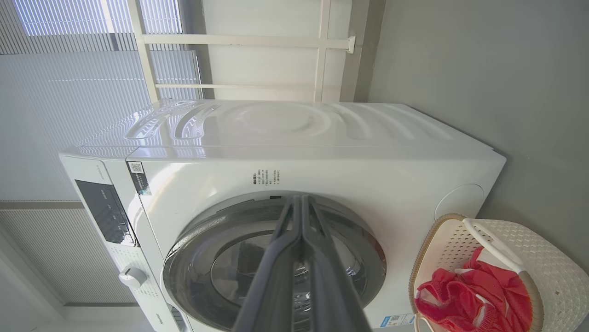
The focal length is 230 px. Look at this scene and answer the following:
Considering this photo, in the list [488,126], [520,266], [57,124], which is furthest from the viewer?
[57,124]

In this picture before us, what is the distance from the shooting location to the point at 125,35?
0.94 m

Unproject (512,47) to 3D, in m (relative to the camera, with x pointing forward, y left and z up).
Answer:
(0.385, -0.397, 0.214)

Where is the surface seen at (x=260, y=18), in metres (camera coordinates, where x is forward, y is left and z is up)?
(0.944, 0.142, 0.626)

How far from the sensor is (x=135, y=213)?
375mm

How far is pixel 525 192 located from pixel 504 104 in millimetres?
166

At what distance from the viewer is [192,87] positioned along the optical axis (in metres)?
1.04

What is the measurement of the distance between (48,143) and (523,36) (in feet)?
6.17

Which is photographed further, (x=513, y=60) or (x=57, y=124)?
(x=57, y=124)

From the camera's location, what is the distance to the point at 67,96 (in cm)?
103.5

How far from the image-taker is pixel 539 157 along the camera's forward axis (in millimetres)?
348

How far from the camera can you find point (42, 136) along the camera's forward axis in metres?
1.11

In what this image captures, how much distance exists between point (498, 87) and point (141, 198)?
2.223ft

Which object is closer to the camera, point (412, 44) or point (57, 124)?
point (412, 44)

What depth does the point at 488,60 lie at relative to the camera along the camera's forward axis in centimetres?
43.9

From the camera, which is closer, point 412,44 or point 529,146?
point 529,146

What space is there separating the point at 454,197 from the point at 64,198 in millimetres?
1921

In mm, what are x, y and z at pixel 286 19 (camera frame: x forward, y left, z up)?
(954, 30, 628)

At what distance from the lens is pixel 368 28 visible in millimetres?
881

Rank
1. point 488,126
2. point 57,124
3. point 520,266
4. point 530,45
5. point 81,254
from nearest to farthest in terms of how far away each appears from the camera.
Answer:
1. point 520,266
2. point 530,45
3. point 488,126
4. point 57,124
5. point 81,254

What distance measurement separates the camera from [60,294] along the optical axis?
1.67 meters

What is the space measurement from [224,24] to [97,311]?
2.31 m

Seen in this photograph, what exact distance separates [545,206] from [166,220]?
621mm
